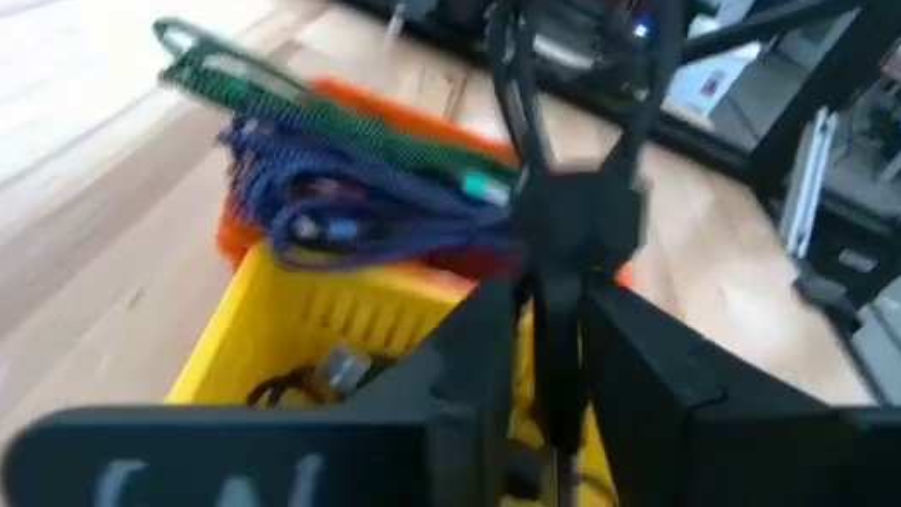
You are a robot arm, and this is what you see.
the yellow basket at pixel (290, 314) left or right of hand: left
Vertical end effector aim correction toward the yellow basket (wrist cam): down
